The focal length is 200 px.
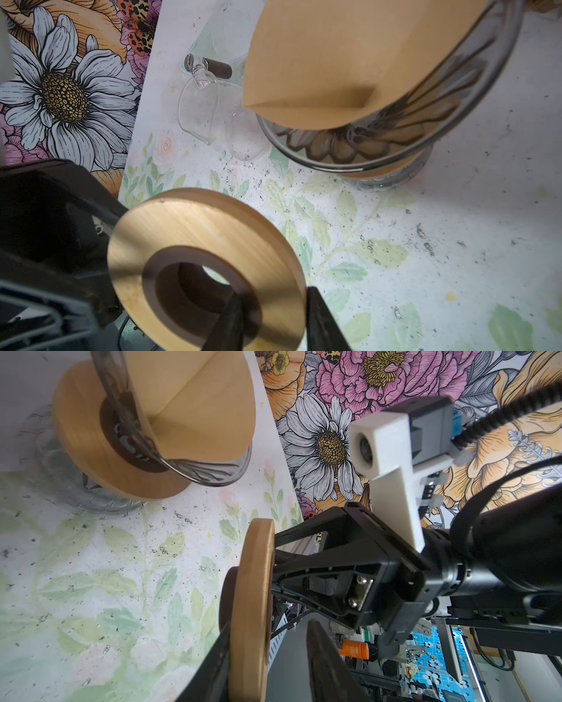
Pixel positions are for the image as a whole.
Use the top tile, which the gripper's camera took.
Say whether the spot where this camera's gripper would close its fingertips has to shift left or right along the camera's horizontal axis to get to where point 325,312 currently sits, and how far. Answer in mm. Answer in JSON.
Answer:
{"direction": "right", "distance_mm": 19}

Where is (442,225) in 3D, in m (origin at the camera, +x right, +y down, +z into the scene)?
(0.171, 0.038, 0.201)

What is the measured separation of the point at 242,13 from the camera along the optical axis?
0.38m

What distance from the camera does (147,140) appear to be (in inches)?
20.05

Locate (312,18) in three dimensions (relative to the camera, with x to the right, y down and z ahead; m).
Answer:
(0.020, -0.085, 0.107)

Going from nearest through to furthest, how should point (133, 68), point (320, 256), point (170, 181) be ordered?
point (320, 256) < point (170, 181) < point (133, 68)

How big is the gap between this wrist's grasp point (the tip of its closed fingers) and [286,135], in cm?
7.7

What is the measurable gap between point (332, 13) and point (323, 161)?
77mm

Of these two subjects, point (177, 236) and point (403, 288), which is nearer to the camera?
point (177, 236)

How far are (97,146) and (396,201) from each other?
72.3cm

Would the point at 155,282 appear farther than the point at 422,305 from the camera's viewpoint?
No

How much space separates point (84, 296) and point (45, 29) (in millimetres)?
675

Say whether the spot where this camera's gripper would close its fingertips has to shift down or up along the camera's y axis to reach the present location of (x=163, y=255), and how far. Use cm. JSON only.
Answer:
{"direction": "up", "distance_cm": 2.3}

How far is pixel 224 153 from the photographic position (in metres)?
0.37

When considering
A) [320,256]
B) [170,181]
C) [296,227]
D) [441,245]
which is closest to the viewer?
[441,245]

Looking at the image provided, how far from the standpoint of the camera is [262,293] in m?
0.08

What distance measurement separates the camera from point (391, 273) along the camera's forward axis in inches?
8.63

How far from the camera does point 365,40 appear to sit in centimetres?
11.4

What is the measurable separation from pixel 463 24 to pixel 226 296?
0.14 m

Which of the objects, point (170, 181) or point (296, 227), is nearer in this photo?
point (296, 227)

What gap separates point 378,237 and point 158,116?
1.763ft

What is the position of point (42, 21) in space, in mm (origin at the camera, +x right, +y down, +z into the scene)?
(-507, -336, 429)

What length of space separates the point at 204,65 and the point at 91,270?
26.3 centimetres

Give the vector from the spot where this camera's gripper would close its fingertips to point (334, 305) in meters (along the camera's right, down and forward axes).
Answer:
(0.074, 0.089, 0.152)

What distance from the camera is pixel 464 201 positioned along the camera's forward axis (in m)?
0.20

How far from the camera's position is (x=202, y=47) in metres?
0.43

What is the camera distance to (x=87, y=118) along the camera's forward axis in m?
0.52
